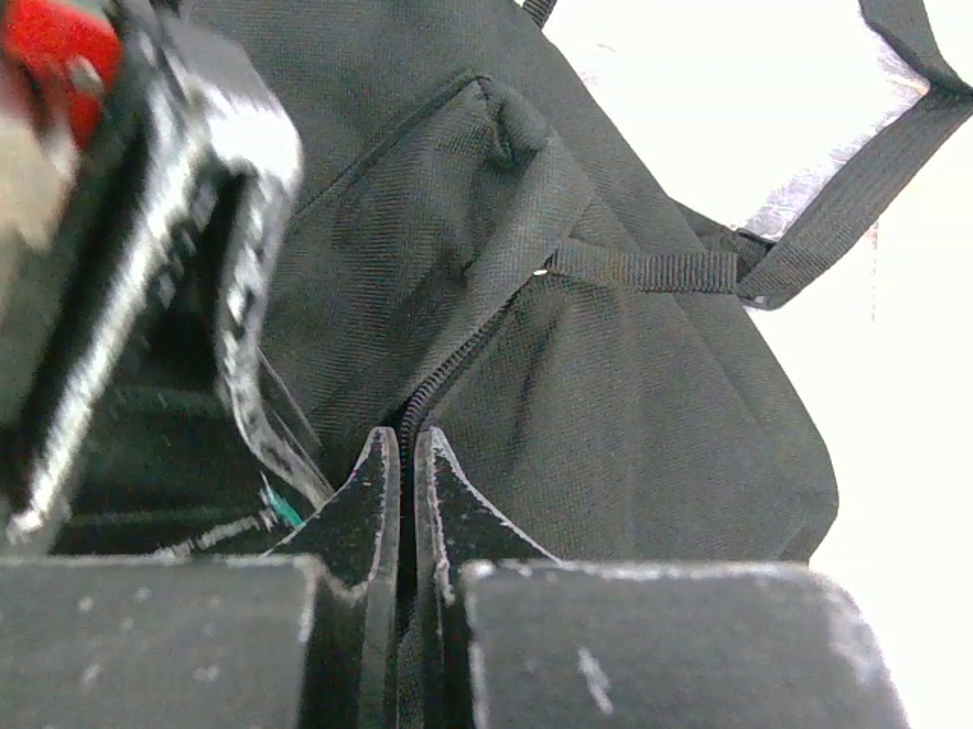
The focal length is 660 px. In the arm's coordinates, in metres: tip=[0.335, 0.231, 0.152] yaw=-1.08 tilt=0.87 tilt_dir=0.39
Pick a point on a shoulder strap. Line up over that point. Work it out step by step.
Shoulder strap: pixel (782, 265)
Going straight down, the gripper lands at: (378, 397)
Offset right in the image ≈ 0.169 m
Offset up in the image ≈ 0.057 m
Image right, in the arm's axes = (cos(yaw), sin(yaw)) = (cos(-1.08), sin(-1.08)) = (0.471, -0.882)
Image up, in the arm's axes = (-sin(yaw), cos(yaw)) = (0.882, 0.471)
Move = offset right × image right + offset up × image up = 0.169 × (0.471, -0.882) + 0.057 × (0.882, 0.471) = (0.130, -0.122) m
Goal = tip + move = (0.335, 0.231) + (0.130, -0.122) = (0.465, 0.109) m
Distance to move = √(0.130² + (-0.122)²) = 0.178 m
Lined up before the move (within 0.02 m)? 0.178 ≥ 0.02, so no
